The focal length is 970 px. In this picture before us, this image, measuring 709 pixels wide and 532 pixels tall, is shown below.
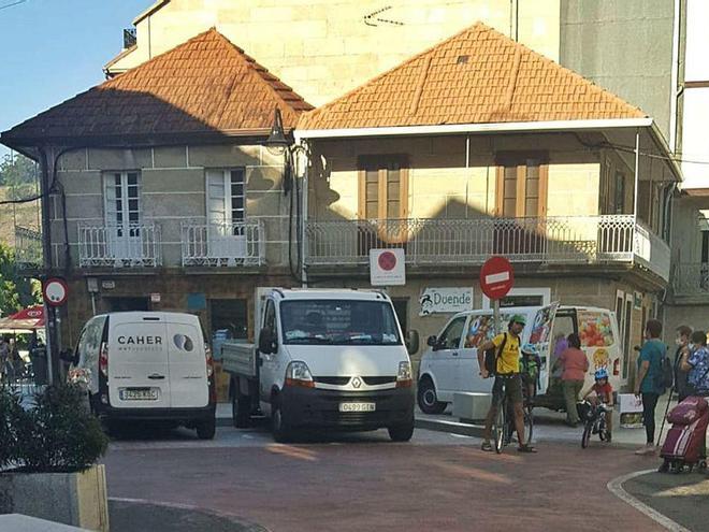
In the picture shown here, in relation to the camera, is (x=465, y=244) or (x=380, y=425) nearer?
(x=380, y=425)

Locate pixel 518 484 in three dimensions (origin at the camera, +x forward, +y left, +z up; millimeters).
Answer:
(10336, -1733, -2308)

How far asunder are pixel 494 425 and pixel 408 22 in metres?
16.6

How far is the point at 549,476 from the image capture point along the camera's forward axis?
10915 millimetres

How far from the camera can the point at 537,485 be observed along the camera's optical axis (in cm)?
1028

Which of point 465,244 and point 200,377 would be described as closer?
point 200,377

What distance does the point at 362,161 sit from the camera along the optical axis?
24.4 m

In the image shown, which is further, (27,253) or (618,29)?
(618,29)

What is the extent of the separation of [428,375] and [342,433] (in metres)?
4.64

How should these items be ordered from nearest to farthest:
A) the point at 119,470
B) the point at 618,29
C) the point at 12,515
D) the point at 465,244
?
the point at 12,515
the point at 119,470
the point at 465,244
the point at 618,29

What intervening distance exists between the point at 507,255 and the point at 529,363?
23.4ft

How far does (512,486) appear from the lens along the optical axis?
33.4ft

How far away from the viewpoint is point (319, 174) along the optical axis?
24.6 metres

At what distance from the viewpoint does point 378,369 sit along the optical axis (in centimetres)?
1372

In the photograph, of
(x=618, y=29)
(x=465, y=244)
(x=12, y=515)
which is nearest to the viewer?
(x=12, y=515)

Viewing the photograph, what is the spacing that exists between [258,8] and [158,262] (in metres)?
8.31

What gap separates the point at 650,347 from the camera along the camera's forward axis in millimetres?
13283

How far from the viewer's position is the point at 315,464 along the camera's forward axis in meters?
11.7

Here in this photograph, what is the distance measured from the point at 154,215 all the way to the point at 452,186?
745 centimetres

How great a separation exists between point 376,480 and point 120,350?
5.36 meters

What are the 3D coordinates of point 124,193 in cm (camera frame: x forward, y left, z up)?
(2454, 584, 182)

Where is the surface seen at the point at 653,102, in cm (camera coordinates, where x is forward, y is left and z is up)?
(3154, -963, 526)

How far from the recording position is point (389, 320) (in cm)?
1476
